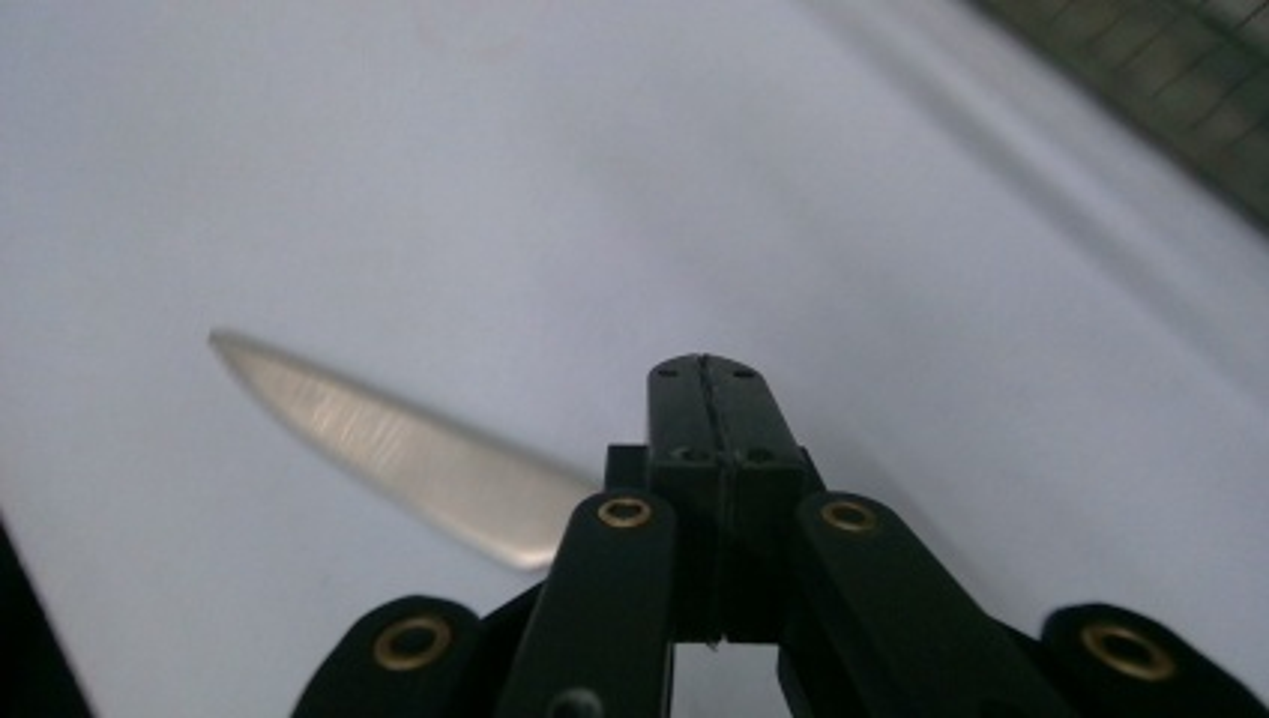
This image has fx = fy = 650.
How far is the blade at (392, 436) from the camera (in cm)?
14.7
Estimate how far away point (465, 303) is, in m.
0.16
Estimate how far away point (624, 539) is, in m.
0.07
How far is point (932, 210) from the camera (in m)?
0.15
